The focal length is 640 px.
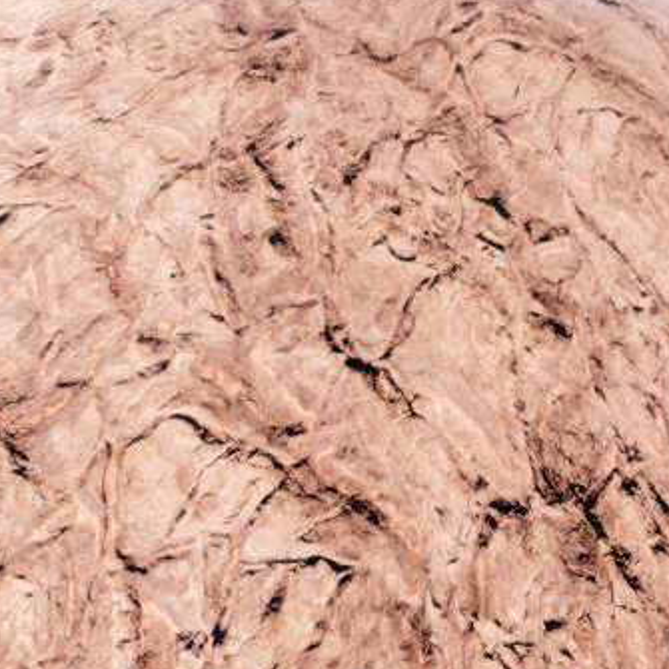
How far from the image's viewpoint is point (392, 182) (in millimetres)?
4931

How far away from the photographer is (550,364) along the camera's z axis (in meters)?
3.99

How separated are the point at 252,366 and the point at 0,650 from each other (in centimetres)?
190

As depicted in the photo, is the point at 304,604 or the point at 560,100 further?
the point at 560,100

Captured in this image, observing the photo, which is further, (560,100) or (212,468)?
(560,100)

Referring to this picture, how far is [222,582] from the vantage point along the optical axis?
311 cm

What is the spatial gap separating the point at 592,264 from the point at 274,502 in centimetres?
278

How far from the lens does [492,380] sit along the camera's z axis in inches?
154

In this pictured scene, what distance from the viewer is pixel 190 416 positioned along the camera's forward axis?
374cm

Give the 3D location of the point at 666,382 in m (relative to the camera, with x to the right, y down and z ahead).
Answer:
(2.17, 0.32, 3.96)

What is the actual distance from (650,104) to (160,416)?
15.2 ft

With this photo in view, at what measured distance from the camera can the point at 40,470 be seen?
3.50 m

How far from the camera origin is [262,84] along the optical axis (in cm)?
594

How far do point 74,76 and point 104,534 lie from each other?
470 centimetres

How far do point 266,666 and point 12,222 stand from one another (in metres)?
3.62

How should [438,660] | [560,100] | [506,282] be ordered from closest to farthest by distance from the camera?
[438,660] → [506,282] → [560,100]

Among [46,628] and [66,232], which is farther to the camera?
[66,232]

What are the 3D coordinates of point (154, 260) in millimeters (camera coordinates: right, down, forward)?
(-1192, -473, 4569)

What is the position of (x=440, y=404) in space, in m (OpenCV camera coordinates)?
(0.65, 0.43, 3.79)

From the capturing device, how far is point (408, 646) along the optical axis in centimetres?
293

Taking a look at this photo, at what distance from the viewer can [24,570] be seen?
313 centimetres

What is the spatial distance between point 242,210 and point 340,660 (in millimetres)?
3183

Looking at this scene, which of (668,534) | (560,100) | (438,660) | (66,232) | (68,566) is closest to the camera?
(438,660)
